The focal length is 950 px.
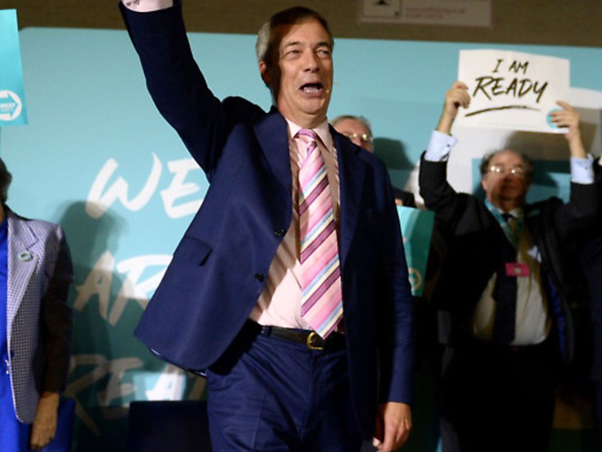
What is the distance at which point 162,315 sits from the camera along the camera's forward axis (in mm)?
2063

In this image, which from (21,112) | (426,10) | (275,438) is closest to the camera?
(275,438)

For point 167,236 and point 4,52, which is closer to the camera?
point 4,52

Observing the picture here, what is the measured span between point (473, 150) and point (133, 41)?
8.82ft

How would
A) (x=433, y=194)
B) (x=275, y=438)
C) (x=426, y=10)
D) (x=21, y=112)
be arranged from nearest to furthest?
(x=275, y=438), (x=21, y=112), (x=433, y=194), (x=426, y=10)

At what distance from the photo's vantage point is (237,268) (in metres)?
2.03

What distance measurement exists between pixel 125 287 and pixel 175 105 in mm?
2435

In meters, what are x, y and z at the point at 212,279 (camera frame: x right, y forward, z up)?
(-0.18, 2.01, -0.11)

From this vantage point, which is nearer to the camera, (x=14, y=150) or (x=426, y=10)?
(x=14, y=150)

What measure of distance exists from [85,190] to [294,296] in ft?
8.19

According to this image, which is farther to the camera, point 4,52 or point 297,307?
point 4,52

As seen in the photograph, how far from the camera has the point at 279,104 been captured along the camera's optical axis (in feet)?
7.39

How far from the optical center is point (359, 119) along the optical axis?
4.03m

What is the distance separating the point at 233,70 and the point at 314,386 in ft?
8.67

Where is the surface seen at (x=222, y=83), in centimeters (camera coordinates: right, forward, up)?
(-36, 443, 66)

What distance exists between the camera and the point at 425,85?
14.5ft

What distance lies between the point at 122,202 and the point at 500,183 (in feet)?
5.54

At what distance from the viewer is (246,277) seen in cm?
202

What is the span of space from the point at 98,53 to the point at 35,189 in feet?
2.25

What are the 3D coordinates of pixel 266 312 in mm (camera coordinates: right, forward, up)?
(-73, 2062, -186)

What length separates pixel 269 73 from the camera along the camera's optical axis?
2.23 meters

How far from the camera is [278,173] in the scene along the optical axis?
2125 millimetres

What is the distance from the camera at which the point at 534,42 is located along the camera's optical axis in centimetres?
550
